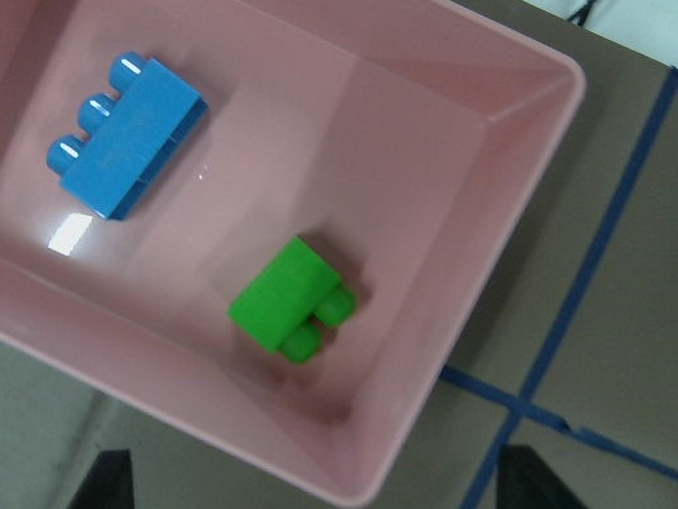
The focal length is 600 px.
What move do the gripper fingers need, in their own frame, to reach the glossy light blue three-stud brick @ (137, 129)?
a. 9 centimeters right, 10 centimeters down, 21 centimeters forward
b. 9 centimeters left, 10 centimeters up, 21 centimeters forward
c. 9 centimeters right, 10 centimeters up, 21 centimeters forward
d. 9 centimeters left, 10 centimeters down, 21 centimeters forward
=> b
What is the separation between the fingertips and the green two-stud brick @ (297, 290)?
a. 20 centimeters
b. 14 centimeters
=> a
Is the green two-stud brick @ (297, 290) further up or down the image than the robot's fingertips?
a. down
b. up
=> b
